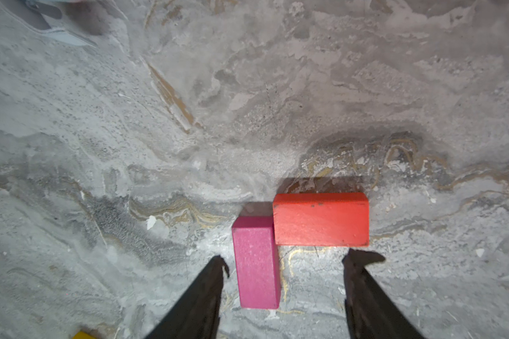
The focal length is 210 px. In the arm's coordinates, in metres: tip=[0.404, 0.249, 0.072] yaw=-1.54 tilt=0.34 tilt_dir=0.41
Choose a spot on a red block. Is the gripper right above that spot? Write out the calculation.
Red block: at (316, 219)
Going straight down, the gripper lands at: (294, 223)
Offset right in the image: about 0.014 m
Offset up in the image: about 0.003 m
Image right, in the arm's axes = (cos(yaw), sin(yaw)) = (cos(-1.54), sin(-1.54)) = (0.031, -1.000)
Image up, in the arm's axes = (-sin(yaw), cos(yaw)) = (1.000, 0.031)
Move = offset right * image right + offset up * image up = 0.014 * (0.031, -1.000) + 0.003 * (1.000, 0.031) = (0.003, -0.014) m
New position = tip + move = (0.404, 0.249) + (0.003, -0.014) = (0.407, 0.235) m
Distance to move = sqrt(0.003^2 + (-0.014)^2) = 0.014 m
Lined up (within 0.02 m)? 0.014 < 0.02, so yes
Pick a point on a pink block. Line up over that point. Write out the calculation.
Pink block: at (256, 252)
Going straight down, the gripper lands at: (294, 223)
Offset right in the image: about -0.026 m
Offset up in the image: about -0.021 m
Image right, in the arm's axes = (cos(yaw), sin(yaw)) = (cos(-1.54), sin(-1.54)) = (0.031, -1.000)
Image up, in the arm's axes = (-sin(yaw), cos(yaw)) = (1.000, 0.031)
Move = offset right * image right + offset up * image up = -0.026 * (0.031, -1.000) + (-0.021) * (1.000, 0.031) = (-0.022, 0.025) m
New position = tip + move = (0.404, 0.249) + (-0.022, 0.025) = (0.382, 0.274) m
Distance to move = sqrt((-0.022)^2 + 0.025^2) = 0.033 m
Lined up before the move (within 0.02 m)? 0.033 >= 0.02, so no
